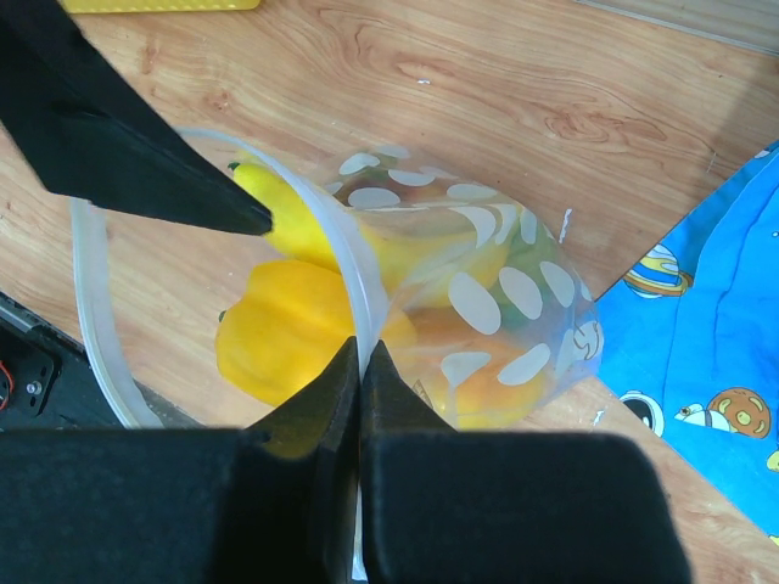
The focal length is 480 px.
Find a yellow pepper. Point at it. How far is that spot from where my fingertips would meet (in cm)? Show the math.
Where the fingertips would meet: pixel (365, 351), depth ~ 14.9 cm
Yellow pepper: pixel (282, 333), depth ~ 19.5 cm
Forward = object depth - fingertip depth = 19.5 - 14.9 = 4.6 cm
Right of the fingertips ~ -3.6 cm
Down from the fingertips ~ -0.1 cm
Straight-line distance = sqrt(forward**2 + right**2 + down**2) = sqrt(4.6**2 + (-3.6)**2 + (-0.1)**2) = 5.8 cm
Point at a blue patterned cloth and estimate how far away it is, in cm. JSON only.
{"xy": [690, 319], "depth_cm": 32.4}
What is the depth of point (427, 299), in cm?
18.1
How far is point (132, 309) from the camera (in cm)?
45.3
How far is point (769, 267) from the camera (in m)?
0.283
